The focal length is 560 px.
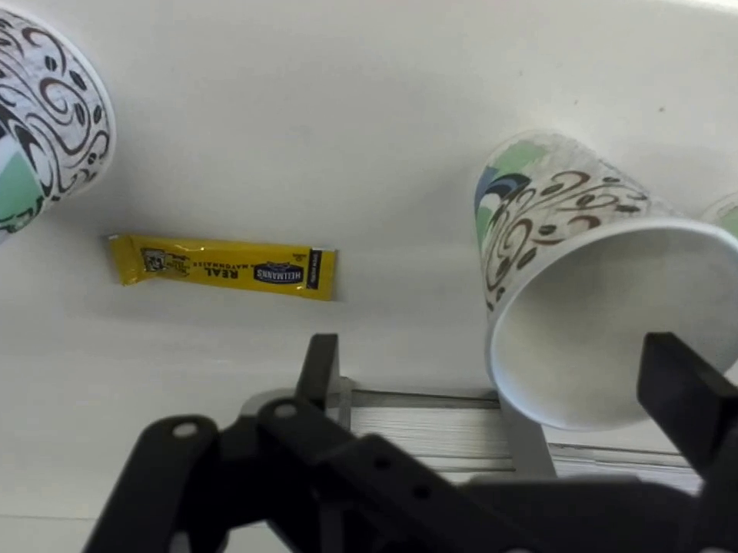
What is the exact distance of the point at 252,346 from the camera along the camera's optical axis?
0.332 meters

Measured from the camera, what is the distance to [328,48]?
0.784 ft

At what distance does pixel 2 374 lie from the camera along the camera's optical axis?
34.5 centimetres

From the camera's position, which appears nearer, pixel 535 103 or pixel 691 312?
pixel 691 312

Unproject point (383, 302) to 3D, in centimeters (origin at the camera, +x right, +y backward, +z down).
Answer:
(0.8, -31.4, 1.5)

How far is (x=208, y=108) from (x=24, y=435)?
264mm

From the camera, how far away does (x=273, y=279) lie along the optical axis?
0.976 feet

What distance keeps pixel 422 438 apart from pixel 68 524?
287mm

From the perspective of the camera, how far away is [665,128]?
258 millimetres

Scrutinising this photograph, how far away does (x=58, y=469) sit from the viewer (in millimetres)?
395

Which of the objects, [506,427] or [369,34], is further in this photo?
[506,427]

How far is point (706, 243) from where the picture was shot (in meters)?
0.171

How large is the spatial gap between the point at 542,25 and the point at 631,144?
2.86 inches

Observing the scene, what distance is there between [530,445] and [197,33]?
0.883ft

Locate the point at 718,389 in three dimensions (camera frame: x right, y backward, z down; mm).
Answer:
(76, -120, 25)

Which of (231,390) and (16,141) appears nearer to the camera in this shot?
(16,141)

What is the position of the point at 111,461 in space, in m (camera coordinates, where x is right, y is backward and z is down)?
(-0.176, -0.392, 0.127)

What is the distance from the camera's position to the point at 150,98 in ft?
0.824

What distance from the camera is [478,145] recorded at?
0.263m

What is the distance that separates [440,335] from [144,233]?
0.170 metres

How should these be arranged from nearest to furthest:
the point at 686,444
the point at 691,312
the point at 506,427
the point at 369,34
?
the point at 686,444 < the point at 691,312 < the point at 369,34 < the point at 506,427

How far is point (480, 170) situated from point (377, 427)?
0.536 feet

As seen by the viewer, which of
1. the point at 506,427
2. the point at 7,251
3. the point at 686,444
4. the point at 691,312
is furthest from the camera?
the point at 506,427
